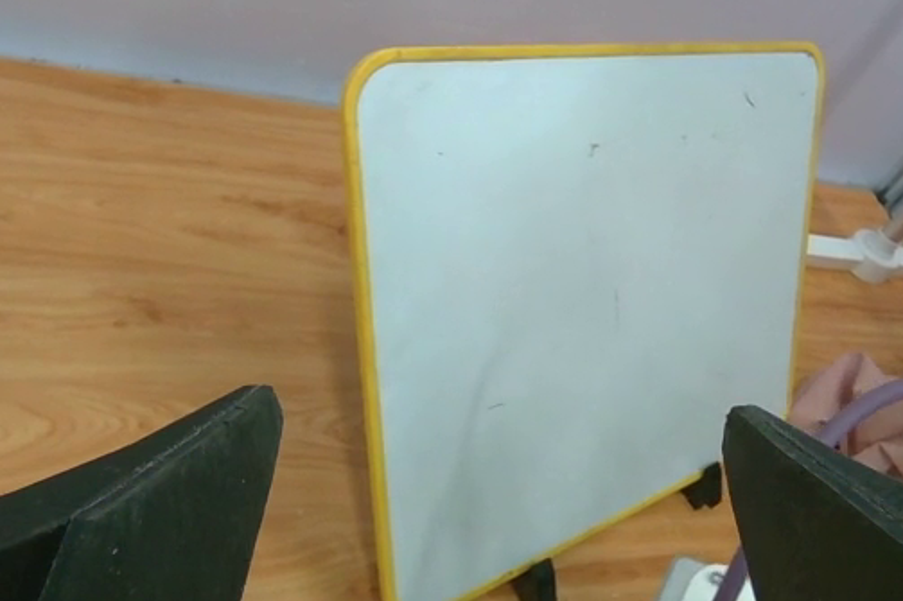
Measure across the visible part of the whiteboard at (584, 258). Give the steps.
Actual span ≈ 27.3 cm
Endpoints: (582, 49), (588, 533)
Span in the image = √((588 - 582)² + (533 - 49)²) = 484 px
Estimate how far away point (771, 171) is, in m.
0.491
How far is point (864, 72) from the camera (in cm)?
84.5
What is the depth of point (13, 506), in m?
0.087
